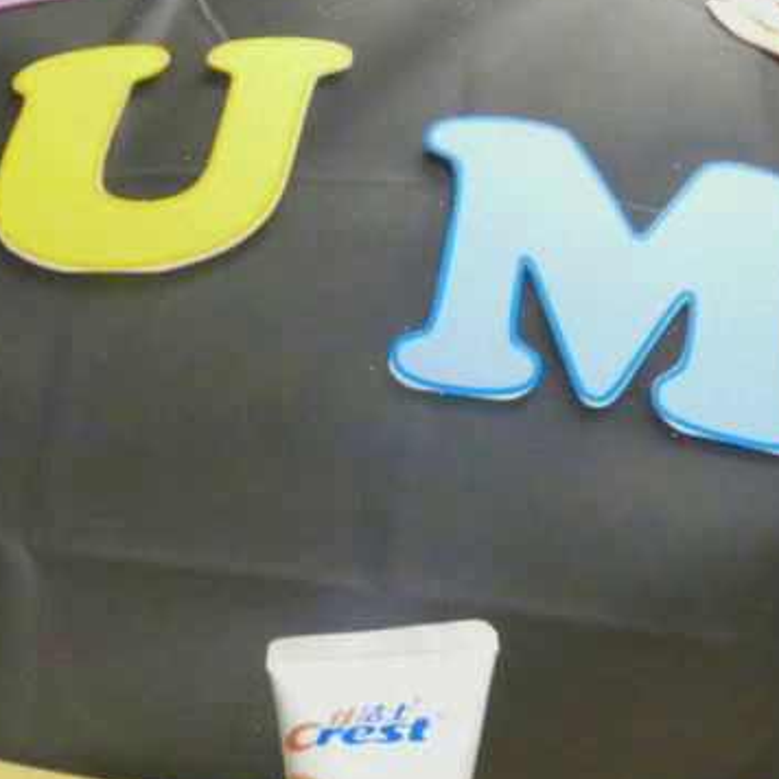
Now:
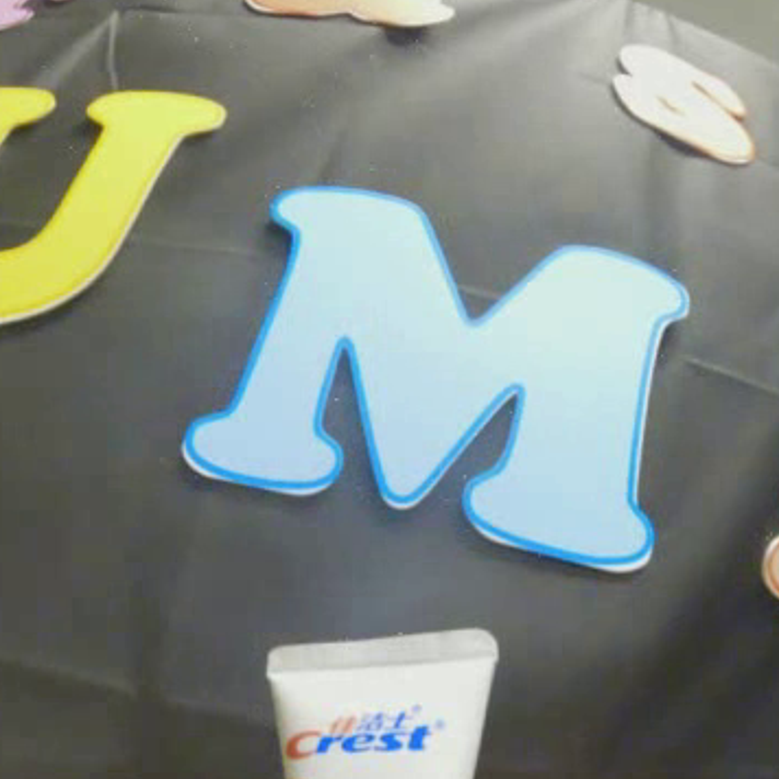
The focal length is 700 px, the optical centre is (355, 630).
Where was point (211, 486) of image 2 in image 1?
[420, 397]
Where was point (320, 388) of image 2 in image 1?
[510, 301]
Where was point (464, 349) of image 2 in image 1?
[635, 260]
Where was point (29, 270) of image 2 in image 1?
[201, 212]
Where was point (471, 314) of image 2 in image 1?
[636, 227]
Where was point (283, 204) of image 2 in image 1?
[436, 134]
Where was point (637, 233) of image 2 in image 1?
[767, 147]
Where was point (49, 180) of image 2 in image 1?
[191, 128]
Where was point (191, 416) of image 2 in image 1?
[393, 335]
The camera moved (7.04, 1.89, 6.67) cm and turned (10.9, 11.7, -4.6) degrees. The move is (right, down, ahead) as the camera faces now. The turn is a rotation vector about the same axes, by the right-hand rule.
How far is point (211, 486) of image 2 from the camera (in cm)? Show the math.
Same point in image 1: (420, 397)
Lens distortion: too large to triangulate
Estimated depth ~ 56.9 cm
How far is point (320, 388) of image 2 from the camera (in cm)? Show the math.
Same point in image 1: (510, 301)
Lens distortion: too large to triangulate
Estimated depth ~ 57.1 cm
